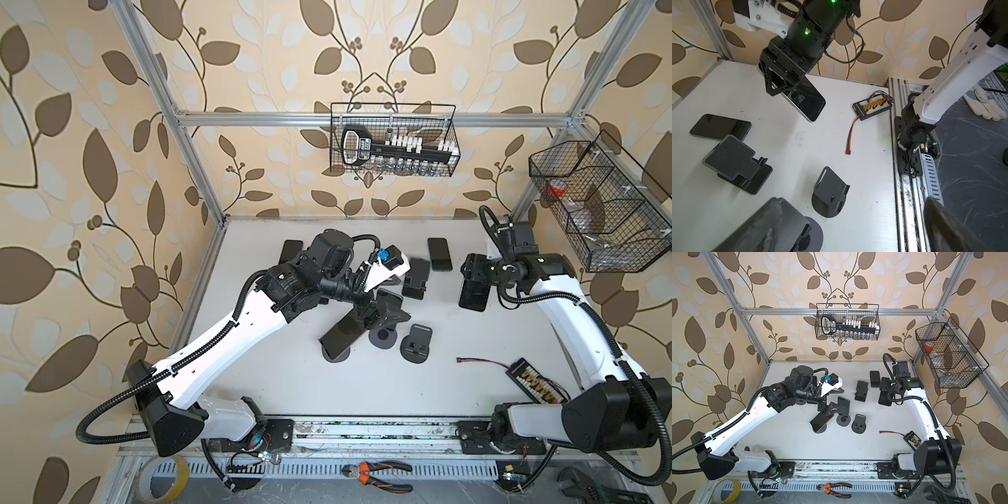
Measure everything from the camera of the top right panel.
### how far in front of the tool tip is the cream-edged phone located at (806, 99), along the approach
Close to 24.1 cm.

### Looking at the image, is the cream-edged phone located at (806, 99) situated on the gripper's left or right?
Confirmed: left.

